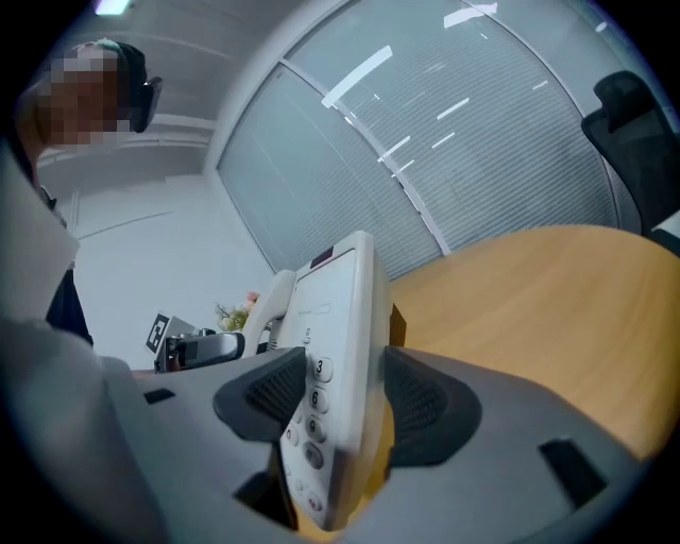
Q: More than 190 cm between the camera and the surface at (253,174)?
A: No.
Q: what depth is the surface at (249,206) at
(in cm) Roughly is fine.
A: Around 113 cm.
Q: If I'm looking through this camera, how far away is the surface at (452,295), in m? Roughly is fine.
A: Estimated at 0.39 m.
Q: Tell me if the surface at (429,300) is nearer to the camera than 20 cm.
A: No.
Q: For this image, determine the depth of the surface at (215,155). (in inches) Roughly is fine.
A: Estimated at 44 in.
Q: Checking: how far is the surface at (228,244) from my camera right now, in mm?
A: Maybe 1261 mm.
